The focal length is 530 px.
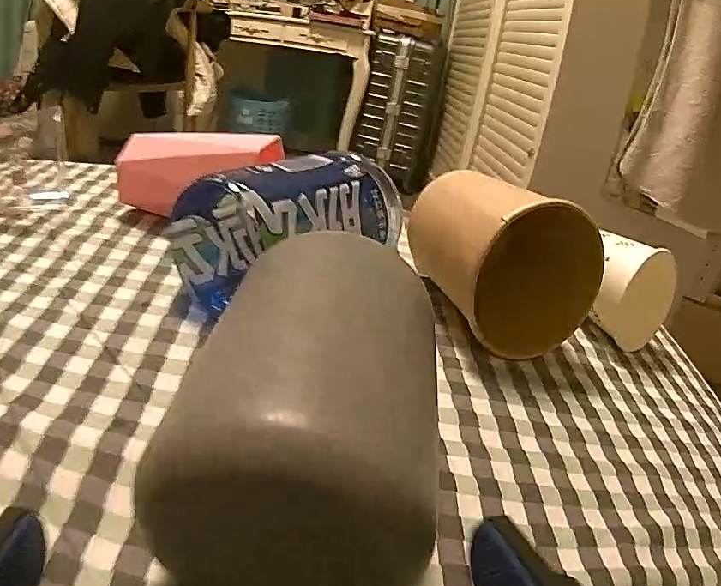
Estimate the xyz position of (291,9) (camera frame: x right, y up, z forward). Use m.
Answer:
(-0.248, 1.268, 2.099)

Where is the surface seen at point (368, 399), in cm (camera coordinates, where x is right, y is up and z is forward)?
(0.2, -2.0, 9.9)

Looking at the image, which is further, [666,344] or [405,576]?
[666,344]

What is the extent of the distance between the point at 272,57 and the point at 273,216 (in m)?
2.529

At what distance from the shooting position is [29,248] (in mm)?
254

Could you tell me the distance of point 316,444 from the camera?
86 millimetres

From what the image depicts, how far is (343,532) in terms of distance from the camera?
0.292ft

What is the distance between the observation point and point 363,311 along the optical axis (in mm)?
128

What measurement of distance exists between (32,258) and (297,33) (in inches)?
83.95

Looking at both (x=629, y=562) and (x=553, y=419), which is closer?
(x=629, y=562)

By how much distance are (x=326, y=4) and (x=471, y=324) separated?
7.556ft

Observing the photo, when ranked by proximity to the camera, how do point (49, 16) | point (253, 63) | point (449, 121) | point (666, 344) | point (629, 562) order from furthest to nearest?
point (253, 63) > point (449, 121) > point (49, 16) > point (666, 344) > point (629, 562)

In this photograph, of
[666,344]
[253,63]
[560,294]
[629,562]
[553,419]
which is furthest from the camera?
[253,63]

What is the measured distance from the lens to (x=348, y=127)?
7.476ft

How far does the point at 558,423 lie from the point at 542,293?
91 millimetres

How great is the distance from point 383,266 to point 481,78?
1948mm

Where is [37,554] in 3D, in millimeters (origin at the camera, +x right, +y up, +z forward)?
(-67, -55, 86)

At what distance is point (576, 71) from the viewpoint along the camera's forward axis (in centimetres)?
110.4

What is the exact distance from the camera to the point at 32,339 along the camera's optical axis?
0.616ft

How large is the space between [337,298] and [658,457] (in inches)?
7.75

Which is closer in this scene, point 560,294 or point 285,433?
point 285,433

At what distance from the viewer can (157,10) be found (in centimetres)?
131.6

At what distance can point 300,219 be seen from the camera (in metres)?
0.220
